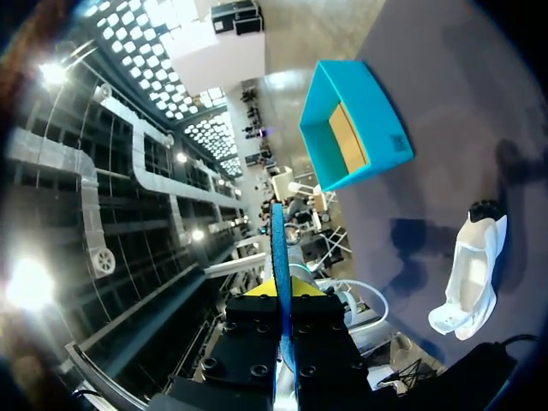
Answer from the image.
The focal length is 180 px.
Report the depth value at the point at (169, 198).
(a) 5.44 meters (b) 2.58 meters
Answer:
a
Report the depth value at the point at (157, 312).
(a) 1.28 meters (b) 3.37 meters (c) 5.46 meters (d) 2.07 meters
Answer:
b
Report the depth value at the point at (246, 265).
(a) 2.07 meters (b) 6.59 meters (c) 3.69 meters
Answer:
b
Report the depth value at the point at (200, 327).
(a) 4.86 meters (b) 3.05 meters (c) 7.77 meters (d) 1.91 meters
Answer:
a
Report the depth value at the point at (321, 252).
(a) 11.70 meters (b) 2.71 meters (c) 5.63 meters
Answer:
b
